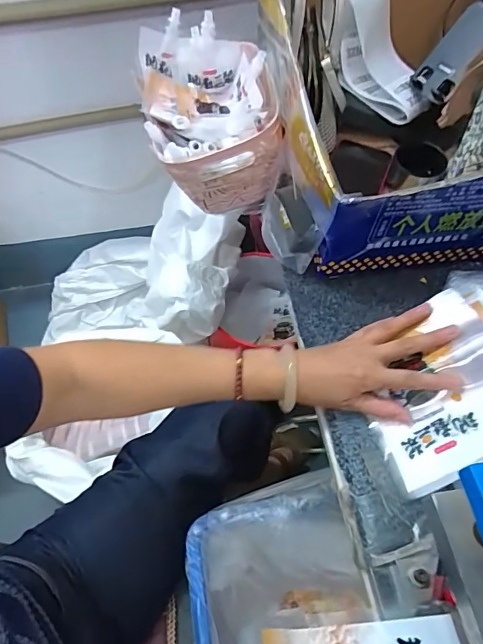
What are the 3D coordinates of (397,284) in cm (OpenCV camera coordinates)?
(19.1, -4.6, 54.9)

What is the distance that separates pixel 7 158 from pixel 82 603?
0.927 m

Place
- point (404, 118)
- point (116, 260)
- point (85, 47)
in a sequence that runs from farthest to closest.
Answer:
point (116, 260), point (85, 47), point (404, 118)

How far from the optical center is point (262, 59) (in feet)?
1.942

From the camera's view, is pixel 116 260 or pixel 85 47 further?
pixel 116 260

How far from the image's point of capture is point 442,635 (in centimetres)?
31.6

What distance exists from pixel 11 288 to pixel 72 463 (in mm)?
744

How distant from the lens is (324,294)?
0.540m

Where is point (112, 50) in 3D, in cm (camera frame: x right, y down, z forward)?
(-24.4, -51.2, 84.7)

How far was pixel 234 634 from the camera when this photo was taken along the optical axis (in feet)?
1.864

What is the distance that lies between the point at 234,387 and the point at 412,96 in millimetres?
499

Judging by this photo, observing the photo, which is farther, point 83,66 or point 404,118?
point 83,66

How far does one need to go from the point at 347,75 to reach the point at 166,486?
65.0 centimetres

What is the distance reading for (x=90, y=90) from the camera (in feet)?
2.960

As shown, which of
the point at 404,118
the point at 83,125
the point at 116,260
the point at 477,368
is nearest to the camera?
the point at 477,368

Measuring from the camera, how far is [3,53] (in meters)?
0.808

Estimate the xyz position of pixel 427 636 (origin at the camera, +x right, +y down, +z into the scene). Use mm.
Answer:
(136, 229, 315)

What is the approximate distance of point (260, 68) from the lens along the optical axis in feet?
1.959

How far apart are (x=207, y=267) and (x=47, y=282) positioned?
0.711 metres

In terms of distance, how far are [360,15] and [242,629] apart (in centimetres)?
85.6

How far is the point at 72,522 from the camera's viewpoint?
0.552m

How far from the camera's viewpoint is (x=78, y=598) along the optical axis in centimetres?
45.5

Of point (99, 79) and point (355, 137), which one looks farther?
point (99, 79)
